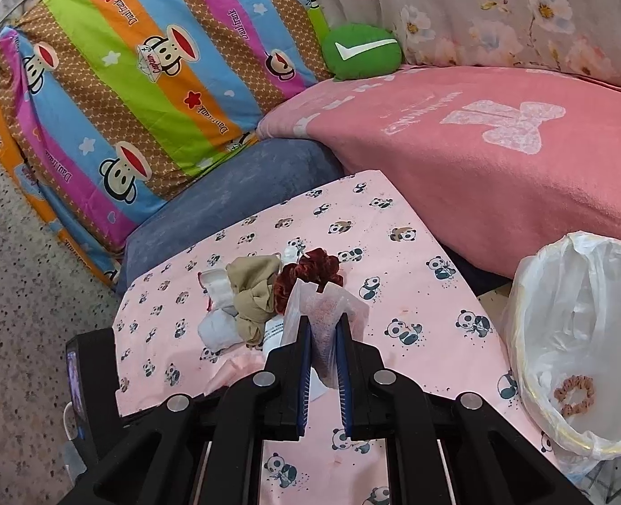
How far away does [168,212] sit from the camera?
866mm

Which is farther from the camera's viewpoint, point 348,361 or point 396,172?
point 396,172

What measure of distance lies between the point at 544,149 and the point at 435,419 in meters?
0.44

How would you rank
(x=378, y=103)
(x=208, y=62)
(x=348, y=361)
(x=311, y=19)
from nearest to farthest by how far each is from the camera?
(x=348, y=361) → (x=378, y=103) → (x=208, y=62) → (x=311, y=19)

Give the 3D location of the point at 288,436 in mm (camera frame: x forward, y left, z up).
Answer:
(64, 7, -50)

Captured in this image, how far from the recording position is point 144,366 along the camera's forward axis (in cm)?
36.9

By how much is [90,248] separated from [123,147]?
15.15 inches

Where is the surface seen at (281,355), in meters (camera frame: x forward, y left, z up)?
(0.091, 0.010, -0.035)

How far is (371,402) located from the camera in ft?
0.23

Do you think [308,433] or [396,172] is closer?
[308,433]

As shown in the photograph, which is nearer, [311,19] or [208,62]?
[208,62]

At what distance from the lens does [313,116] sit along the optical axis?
778 millimetres

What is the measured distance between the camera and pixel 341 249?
377 mm

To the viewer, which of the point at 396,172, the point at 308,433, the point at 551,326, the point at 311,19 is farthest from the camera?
the point at 311,19

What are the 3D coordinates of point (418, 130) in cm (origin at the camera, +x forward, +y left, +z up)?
(46.2, -20.1, 23.2)

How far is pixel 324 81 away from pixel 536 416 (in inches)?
52.00

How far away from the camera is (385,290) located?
0.30m

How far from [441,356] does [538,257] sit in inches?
5.74

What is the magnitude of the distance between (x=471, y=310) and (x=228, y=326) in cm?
27.0

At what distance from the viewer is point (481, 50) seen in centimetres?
66.3

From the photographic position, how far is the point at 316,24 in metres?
0.95

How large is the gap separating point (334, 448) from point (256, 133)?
1.11 metres

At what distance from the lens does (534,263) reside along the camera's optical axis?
0.21 m
